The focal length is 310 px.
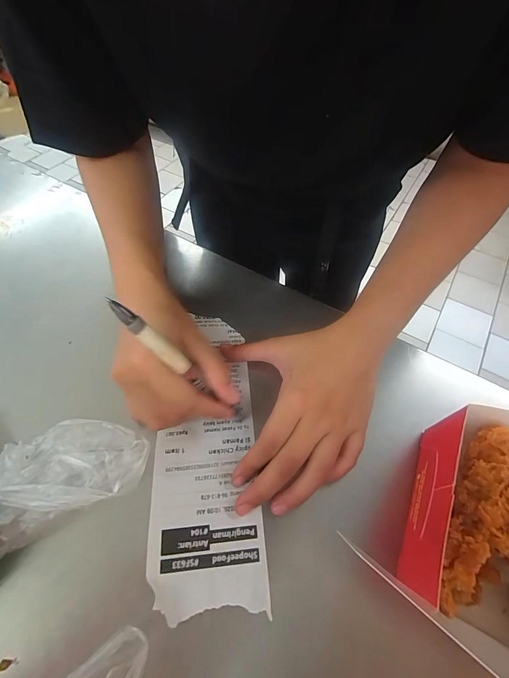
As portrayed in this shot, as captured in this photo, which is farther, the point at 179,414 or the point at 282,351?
the point at 282,351

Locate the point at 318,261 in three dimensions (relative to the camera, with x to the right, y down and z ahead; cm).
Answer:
(11.0, -13.3, 53.0)

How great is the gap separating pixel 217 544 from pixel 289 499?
5.8 cm

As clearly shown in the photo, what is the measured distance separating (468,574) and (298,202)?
44.9cm

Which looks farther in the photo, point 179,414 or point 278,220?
point 278,220

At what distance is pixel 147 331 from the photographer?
0.623 ft

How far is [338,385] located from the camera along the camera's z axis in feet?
0.778

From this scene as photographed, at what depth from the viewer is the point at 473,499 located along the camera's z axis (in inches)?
7.16

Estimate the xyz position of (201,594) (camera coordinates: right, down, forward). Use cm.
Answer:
(-3.4, 16.2, 19.6)

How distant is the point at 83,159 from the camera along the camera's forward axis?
0.318 meters

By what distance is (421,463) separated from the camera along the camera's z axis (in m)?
0.228

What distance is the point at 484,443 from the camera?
0.659 feet

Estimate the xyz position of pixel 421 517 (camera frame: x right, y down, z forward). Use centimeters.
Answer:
(10.6, 11.3, 19.5)

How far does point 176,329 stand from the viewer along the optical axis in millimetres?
229

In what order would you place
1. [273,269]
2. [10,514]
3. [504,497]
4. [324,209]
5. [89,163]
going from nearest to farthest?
[504,497] < [10,514] < [89,163] < [324,209] < [273,269]

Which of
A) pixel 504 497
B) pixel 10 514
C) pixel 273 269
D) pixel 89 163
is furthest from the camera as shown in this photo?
pixel 273 269

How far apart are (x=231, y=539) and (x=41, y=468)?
13.7 cm

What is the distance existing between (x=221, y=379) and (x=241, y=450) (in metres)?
0.063

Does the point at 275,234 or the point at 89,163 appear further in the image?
the point at 275,234

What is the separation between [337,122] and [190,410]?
0.420m

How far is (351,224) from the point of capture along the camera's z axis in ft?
1.616

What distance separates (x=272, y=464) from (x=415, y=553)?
98 mm

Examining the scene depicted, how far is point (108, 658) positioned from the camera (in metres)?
0.173
